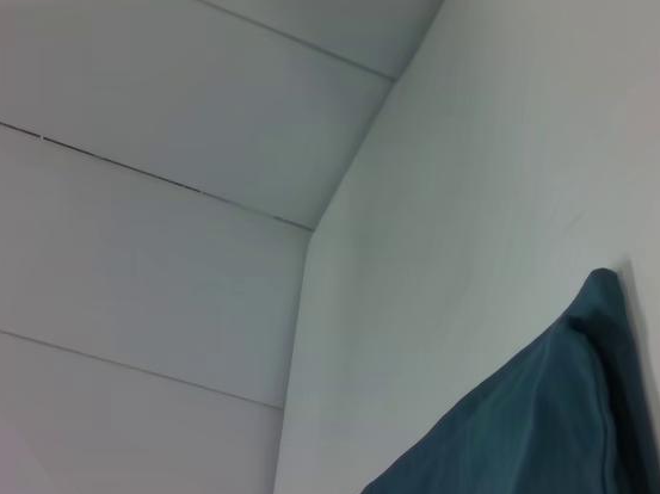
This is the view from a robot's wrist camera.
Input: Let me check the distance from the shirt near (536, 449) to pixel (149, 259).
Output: Estimated: 915 millimetres.
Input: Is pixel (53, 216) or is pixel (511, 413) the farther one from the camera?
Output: Pixel (53, 216) is the more distant one.
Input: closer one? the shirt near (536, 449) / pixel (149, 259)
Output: The shirt near (536, 449), I think.
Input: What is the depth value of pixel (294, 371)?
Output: It's roughly 1177 millimetres from the lens.
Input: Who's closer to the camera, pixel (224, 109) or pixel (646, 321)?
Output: Pixel (646, 321), it seems.
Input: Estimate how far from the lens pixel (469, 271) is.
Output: Roughly 624 millimetres from the viewpoint.
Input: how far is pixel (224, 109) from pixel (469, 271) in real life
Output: About 689 millimetres, straight-line.
